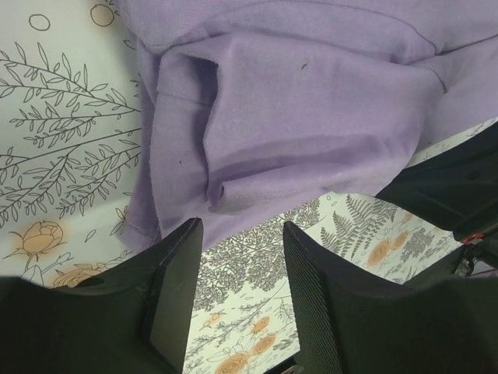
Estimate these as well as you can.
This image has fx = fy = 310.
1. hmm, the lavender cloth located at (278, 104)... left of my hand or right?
right
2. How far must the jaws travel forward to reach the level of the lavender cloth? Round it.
6 centimetres
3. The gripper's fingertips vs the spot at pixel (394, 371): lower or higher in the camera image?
higher
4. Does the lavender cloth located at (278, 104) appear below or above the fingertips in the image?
above
